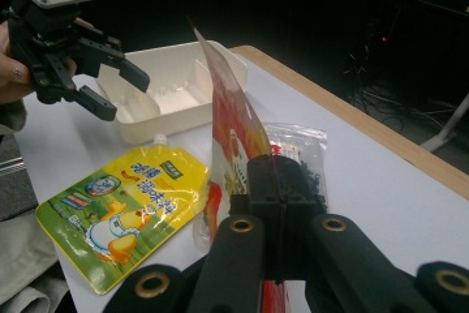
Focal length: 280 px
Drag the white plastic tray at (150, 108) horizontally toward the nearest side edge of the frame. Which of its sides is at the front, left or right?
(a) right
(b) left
b
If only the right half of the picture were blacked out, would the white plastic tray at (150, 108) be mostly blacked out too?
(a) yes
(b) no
b
